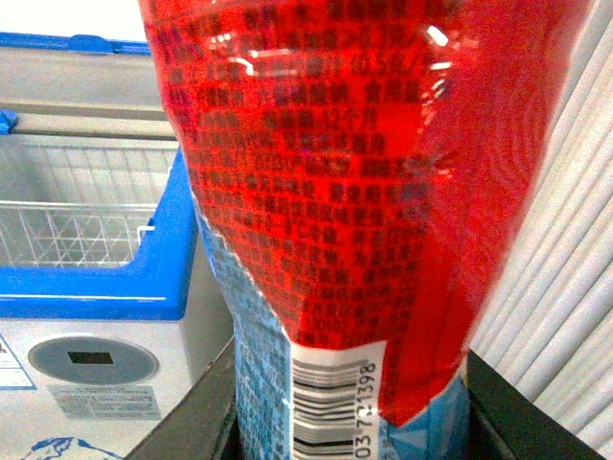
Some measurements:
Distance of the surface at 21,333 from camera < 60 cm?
yes
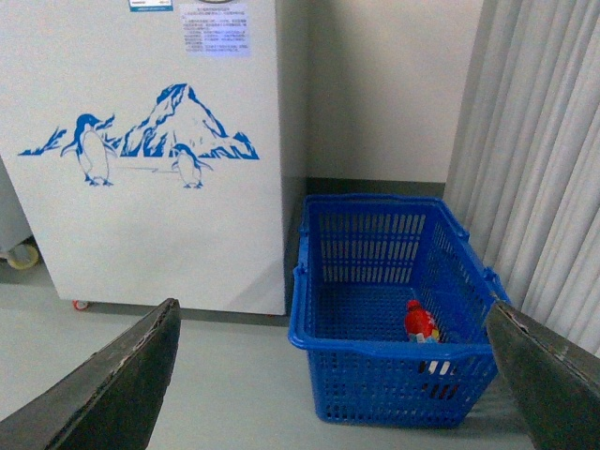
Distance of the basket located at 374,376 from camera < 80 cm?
yes
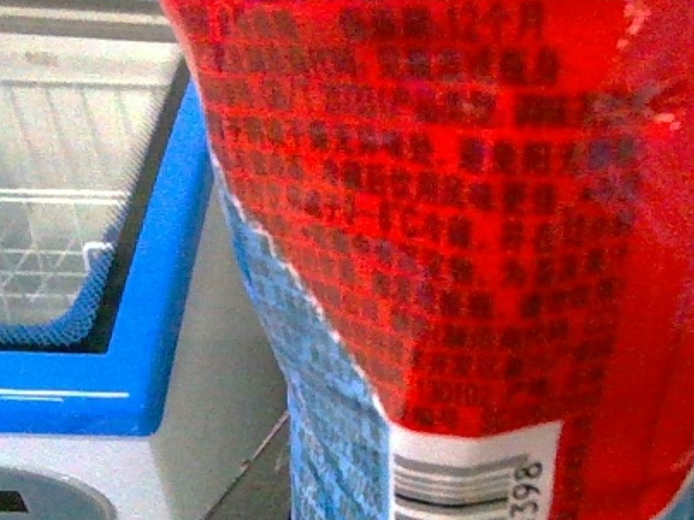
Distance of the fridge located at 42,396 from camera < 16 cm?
no
